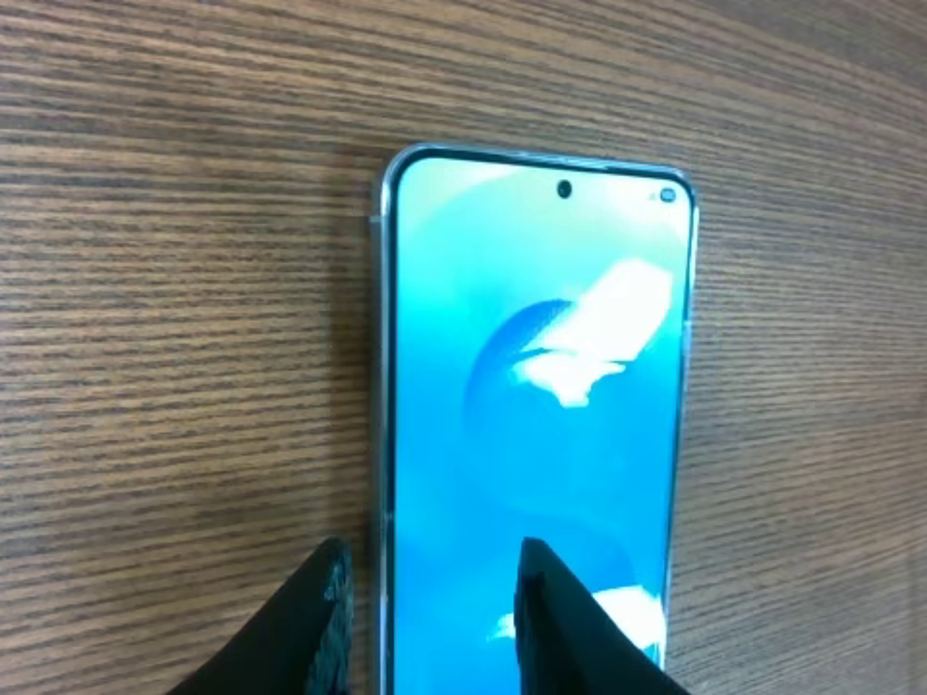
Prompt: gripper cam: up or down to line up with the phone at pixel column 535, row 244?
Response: Go up.

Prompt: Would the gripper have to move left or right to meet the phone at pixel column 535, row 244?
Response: Right, judging by the image.

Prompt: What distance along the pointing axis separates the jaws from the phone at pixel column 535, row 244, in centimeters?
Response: 3.9 cm from the fingertips.

